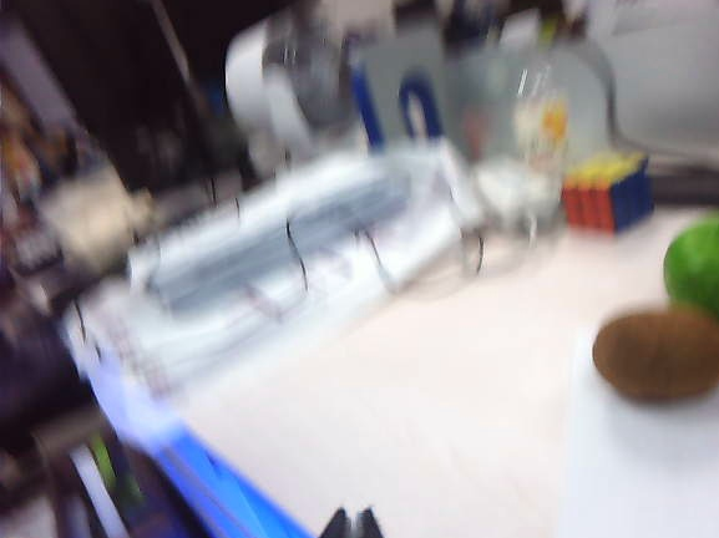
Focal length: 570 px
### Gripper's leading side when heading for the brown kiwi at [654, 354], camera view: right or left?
right

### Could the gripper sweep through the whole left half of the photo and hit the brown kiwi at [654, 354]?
no

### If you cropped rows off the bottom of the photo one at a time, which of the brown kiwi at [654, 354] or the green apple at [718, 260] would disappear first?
the brown kiwi

